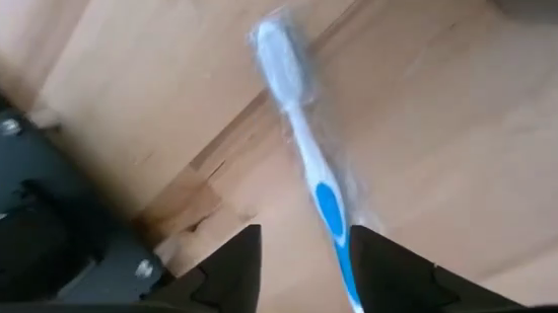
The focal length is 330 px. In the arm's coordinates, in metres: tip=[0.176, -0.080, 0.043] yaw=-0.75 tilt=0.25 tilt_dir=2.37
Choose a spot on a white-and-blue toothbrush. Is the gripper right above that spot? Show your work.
White-and-blue toothbrush: pixel (300, 133)
Spot straight below the gripper: (327, 184)
Offset right in the image ≈ -0.014 m
Offset up in the image ≈ 0.025 m
Image right, in the arm's axes = (cos(yaw), sin(yaw)) = (cos(-0.75), sin(-0.75)) = (0.732, -0.682)
Image up, in the arm's axes = (-sin(yaw), cos(yaw)) = (0.682, 0.732)
Move = offset right · image right + offset up · image up = -0.014 · (0.732, -0.682) + 0.025 · (0.682, 0.732) = (0.007, 0.028) m
New position = tip + move = (0.176, -0.080) + (0.007, 0.028) = (0.183, -0.052) m
Distance to move = √(0.007² + 0.028²) = 0.029 m
Lined up (within 0.02 m)? 0.029 ≥ 0.02, so no
